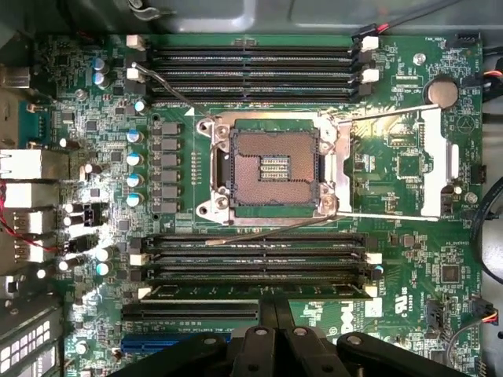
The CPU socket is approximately 2.3in in width.
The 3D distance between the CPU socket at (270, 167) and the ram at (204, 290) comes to 3.5in.
